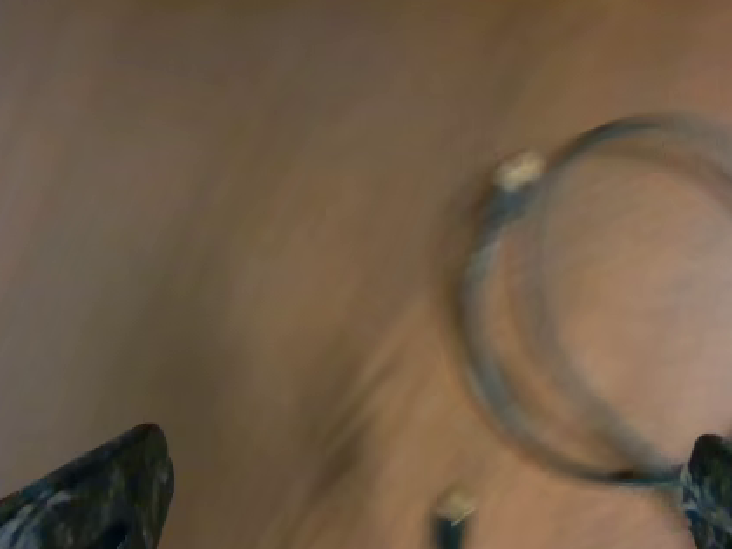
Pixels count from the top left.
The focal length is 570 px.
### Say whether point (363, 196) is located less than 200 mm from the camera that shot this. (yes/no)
No

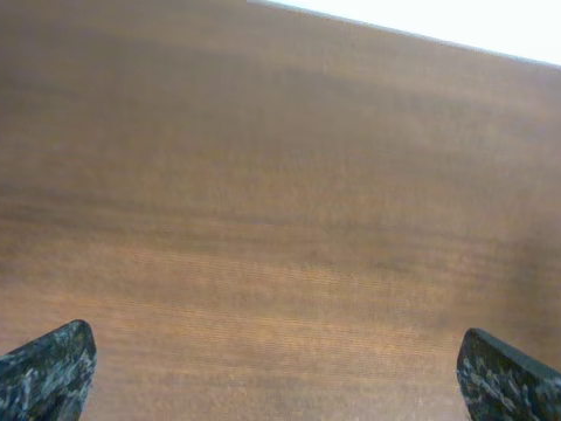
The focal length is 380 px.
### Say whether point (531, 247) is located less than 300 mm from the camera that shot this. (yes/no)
No

